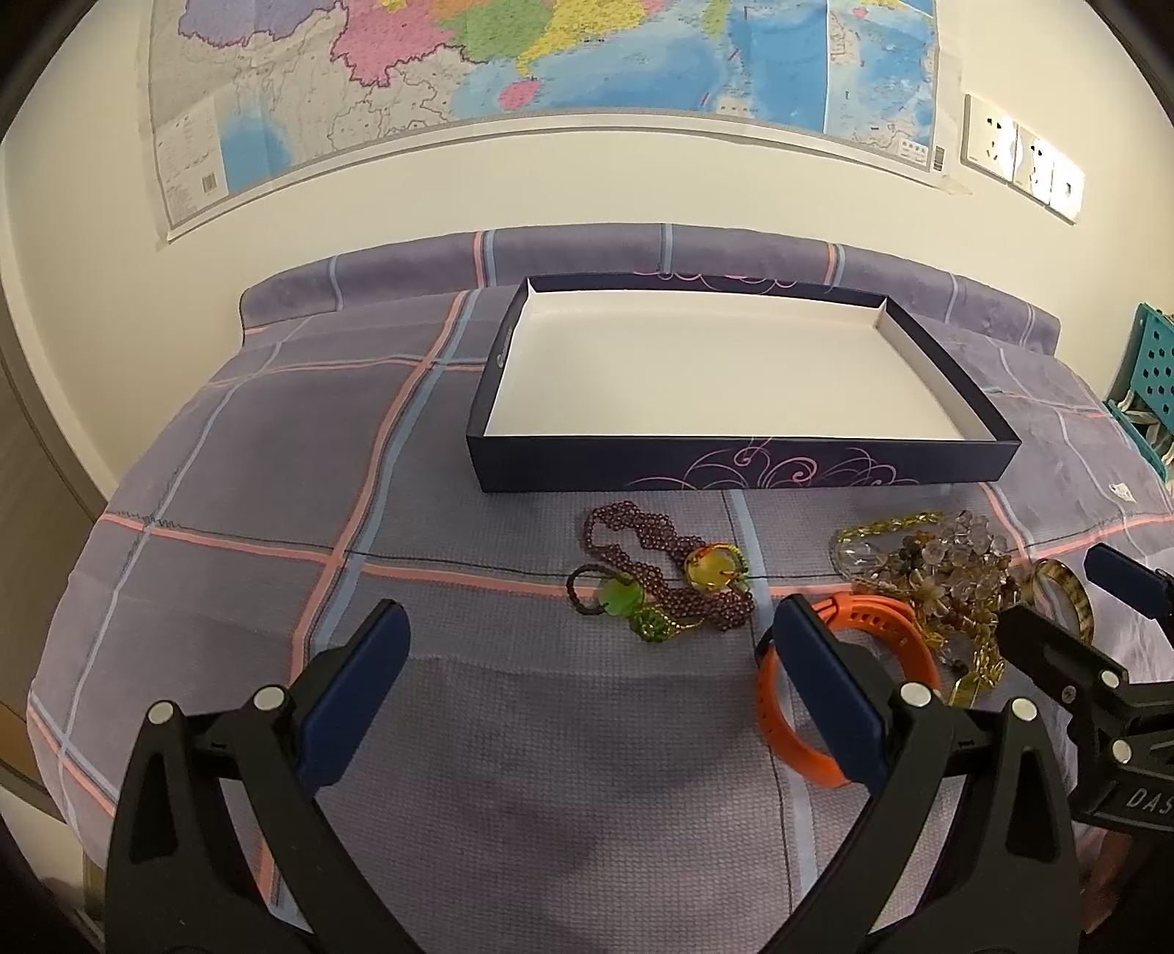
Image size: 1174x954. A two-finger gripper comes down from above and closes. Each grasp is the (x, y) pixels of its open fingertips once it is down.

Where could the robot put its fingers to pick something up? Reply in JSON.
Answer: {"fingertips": [[729, 758], [812, 713]]}

